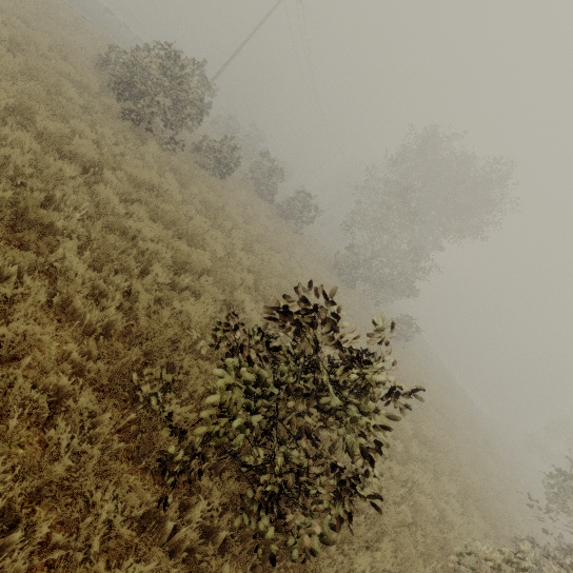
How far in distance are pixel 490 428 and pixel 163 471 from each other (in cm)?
3450

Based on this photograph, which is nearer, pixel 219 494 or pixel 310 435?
pixel 310 435

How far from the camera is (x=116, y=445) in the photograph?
356 cm

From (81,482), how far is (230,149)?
51.5ft

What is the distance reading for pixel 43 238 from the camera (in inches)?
206

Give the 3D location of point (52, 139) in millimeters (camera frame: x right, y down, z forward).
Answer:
(-4694, -2943, 7035)

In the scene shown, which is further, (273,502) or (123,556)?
(273,502)

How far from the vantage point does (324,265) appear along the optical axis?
2361cm

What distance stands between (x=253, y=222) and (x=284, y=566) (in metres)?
12.5

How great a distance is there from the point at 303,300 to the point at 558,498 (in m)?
13.1

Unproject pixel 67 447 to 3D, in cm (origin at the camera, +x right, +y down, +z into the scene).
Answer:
(-220, 163, 344)

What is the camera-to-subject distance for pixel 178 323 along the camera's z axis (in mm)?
5878

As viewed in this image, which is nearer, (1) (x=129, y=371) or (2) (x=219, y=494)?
(2) (x=219, y=494)

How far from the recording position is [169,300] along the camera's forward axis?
6.02 metres

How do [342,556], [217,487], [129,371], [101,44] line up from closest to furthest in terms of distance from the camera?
[217,487] → [129,371] → [342,556] → [101,44]

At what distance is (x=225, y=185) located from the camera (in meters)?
17.8

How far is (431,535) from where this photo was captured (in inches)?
271

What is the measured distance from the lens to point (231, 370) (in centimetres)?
335

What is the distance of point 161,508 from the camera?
337cm

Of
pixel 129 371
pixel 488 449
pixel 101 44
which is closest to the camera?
pixel 129 371

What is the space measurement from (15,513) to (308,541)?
2520 millimetres

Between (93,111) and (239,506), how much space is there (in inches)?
454

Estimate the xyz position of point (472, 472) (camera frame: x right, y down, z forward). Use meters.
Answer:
(7.64, 7.63, 13.34)
